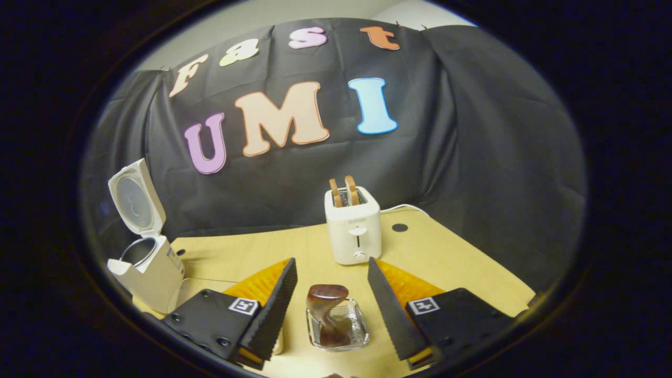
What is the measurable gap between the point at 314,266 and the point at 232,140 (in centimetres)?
63.6

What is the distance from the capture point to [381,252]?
390mm

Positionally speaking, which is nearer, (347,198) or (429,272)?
(429,272)

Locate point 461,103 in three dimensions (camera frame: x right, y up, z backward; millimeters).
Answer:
(648, 528, -572)

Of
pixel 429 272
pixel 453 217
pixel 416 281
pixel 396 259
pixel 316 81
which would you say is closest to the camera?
pixel 416 281

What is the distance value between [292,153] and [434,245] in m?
0.621

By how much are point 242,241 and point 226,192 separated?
27.5 centimetres

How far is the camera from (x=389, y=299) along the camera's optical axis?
8.0 cm

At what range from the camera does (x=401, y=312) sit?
61 millimetres

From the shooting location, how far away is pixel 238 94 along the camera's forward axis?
52.6cm

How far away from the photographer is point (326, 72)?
576 mm

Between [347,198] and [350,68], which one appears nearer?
[347,198]

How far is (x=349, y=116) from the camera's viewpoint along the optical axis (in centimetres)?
63.8

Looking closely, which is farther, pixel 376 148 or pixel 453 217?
pixel 453 217

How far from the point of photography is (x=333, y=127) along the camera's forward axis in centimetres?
63.9

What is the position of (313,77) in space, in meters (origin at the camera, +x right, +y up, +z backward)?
(-0.103, 0.574, -0.572)

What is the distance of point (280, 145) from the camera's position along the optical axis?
62.3cm

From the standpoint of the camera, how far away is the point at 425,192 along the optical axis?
2.395 feet

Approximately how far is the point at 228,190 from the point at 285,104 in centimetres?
49.0

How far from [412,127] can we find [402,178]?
267mm

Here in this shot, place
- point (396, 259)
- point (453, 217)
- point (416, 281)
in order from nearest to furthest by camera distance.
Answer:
point (416, 281) < point (396, 259) < point (453, 217)

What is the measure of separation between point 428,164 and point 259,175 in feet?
2.479

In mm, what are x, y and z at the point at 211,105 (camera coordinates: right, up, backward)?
(-582, 456, -510)
